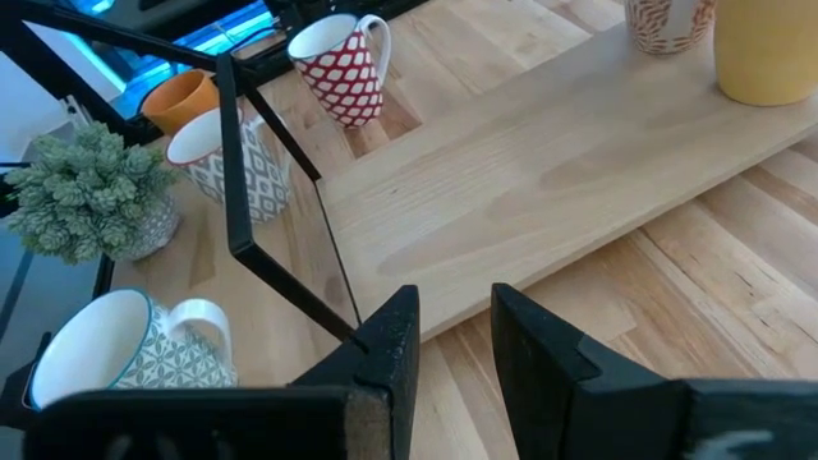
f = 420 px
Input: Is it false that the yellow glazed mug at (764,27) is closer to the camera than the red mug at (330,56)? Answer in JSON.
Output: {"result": "no"}
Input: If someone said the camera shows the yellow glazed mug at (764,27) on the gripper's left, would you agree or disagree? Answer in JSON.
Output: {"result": "disagree"}
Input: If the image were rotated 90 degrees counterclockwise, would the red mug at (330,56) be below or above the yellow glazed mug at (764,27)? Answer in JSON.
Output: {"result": "below"}
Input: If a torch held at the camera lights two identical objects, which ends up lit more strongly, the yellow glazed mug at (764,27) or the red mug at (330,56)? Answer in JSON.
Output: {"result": "the yellow glazed mug"}
